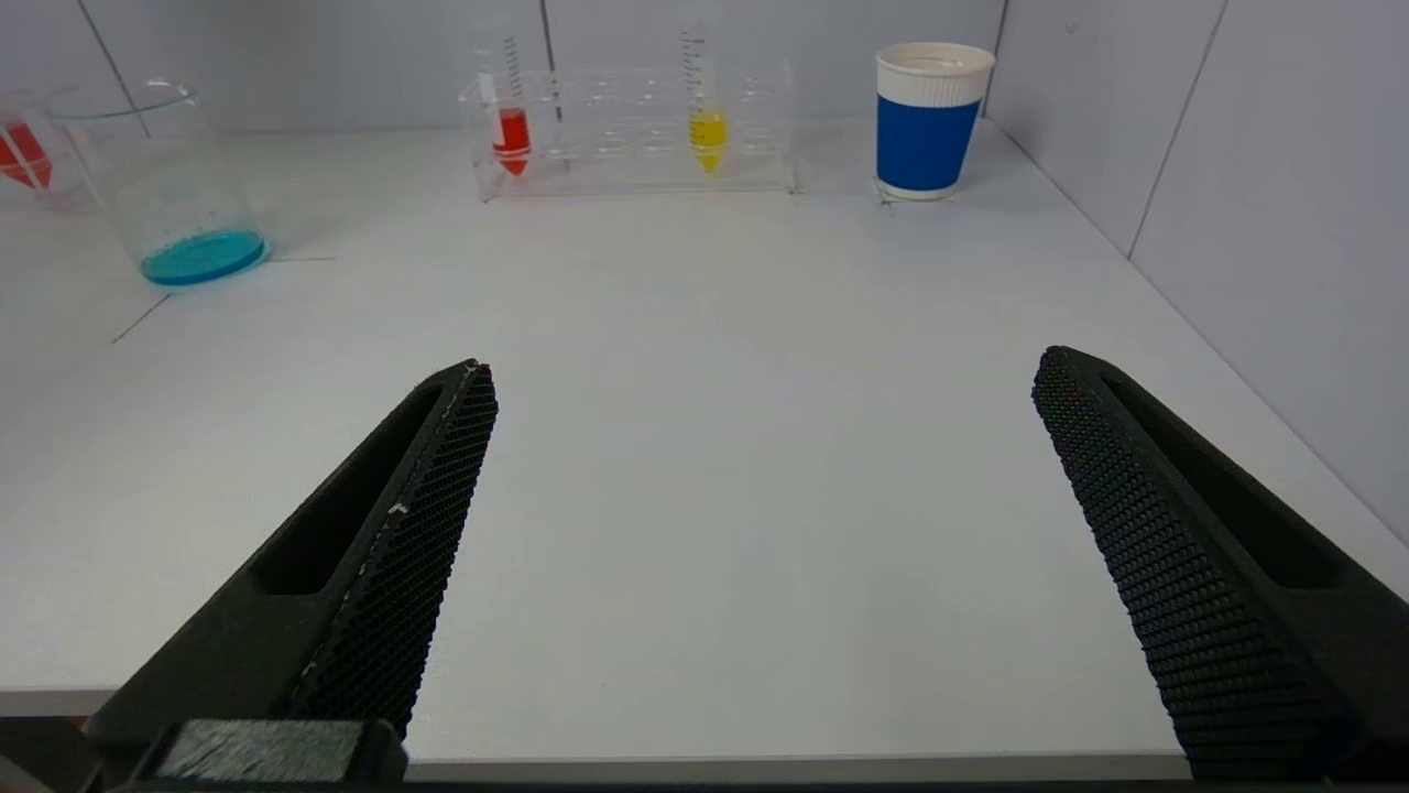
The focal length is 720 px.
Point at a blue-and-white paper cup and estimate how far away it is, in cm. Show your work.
Location: (931, 75)
Edge pixels: (878, 121), (976, 122)
Apparent size = sqrt((976 - 878)^2 + (122 - 121)^2) = 98 px
Actual size ≈ 6.3 cm
Depth = focal length * actual size / apparent size = 720 * 6.3 / 98 = 46.3 cm
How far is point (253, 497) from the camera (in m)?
0.294
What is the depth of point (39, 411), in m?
0.343
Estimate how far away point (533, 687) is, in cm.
22.6
